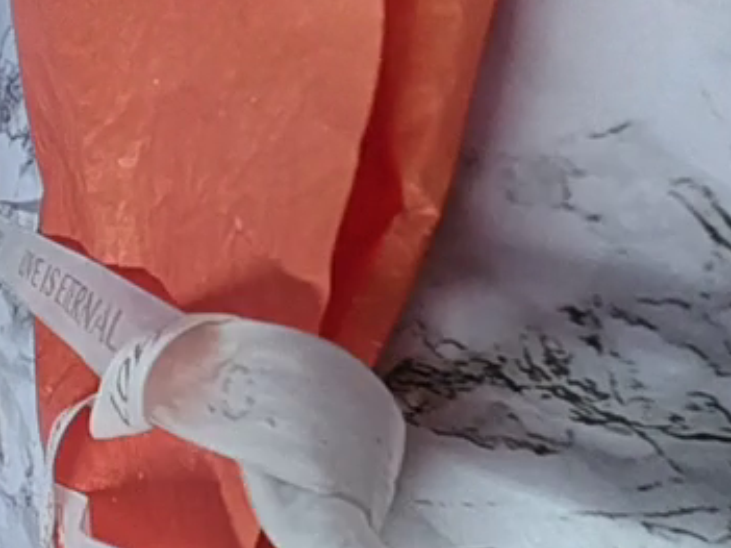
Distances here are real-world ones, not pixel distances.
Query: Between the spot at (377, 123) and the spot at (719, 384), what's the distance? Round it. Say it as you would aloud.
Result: Eight centimetres.
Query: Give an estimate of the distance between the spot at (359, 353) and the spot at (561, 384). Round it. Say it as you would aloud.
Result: Four centimetres.
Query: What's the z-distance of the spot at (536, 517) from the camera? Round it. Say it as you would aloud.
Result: Thirteen centimetres.
